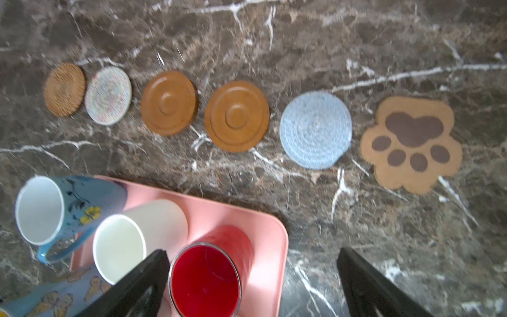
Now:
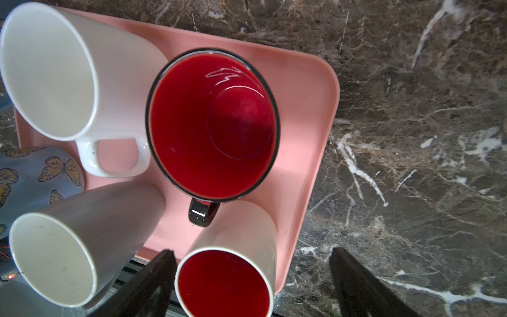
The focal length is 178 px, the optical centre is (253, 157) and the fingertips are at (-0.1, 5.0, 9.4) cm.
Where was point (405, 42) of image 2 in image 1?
[324, 205]
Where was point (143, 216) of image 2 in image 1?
out of view
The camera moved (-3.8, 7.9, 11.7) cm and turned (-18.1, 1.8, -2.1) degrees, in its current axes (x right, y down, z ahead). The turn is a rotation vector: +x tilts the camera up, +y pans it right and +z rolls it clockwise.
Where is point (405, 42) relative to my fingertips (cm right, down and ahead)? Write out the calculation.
Same point in image 1: (324, 205)
Lens distortion: small, but non-square pixels can throw off triangulation
Depth: about 15.6 cm
Right of the camera: about 13.4 cm
Down from the camera: about -9.5 cm
From the fingertips = (right, down, depth) - fingertips = (13.4, -9.5, 15.6) - (-0.1, 5.0, 9.4) = (13.5, -14.5, 6.2) cm
Would closing now pinch that exact spot? no
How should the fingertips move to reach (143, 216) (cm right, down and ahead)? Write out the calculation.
Same point in image 1: out of view, so can't triangulate
Depth: about 19.0 cm
Right of the camera: about -11.8 cm
Down from the camera: about 5.9 cm
From the fingertips = (right, down, depth) - fingertips = (-11.8, 5.9, 19.0) - (-0.1, 5.0, 9.4) = (-11.7, 0.9, 9.6) cm
Would closing now pinch that exact spot? no
